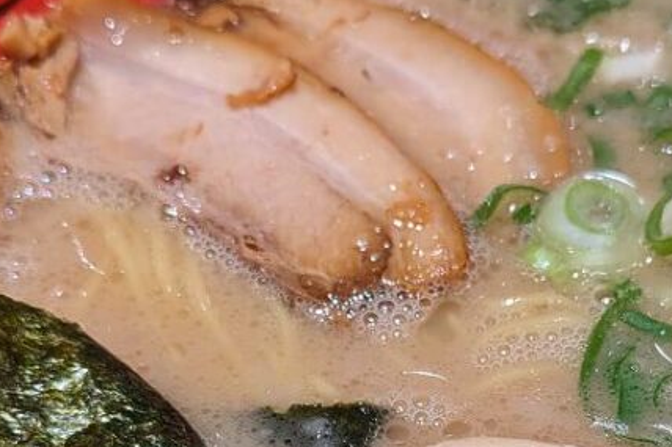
What's the camera depth reading for the sliced pork chashu at (222, 143)? Tell me briefly.

Close to 21.4 centimetres.

Please tell me how long the sliced pork chashu at (222, 143) is. Tell me briefly.

6.5 centimetres, roughly.

